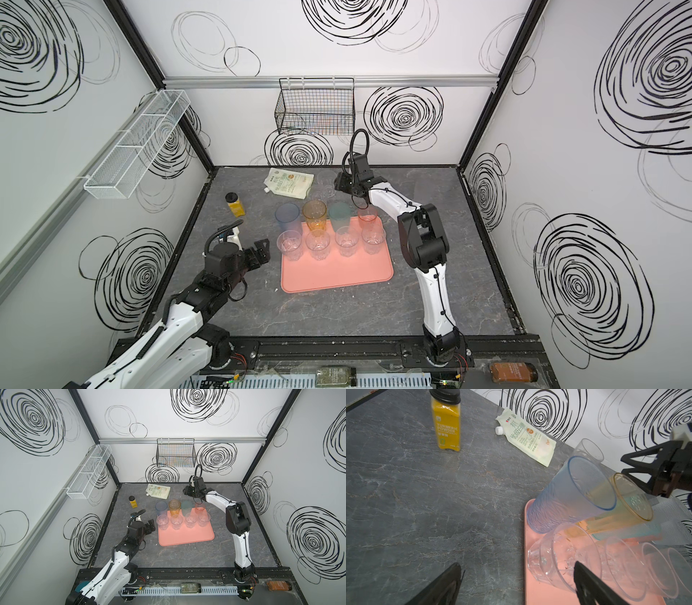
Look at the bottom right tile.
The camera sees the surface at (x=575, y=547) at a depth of 0.204 m.
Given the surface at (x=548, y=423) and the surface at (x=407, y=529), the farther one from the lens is the surface at (x=548, y=423).
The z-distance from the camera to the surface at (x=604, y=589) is 0.066 m.
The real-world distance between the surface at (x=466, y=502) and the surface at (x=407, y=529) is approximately 0.091 m.
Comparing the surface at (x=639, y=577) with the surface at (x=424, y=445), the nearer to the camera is the surface at (x=639, y=577).
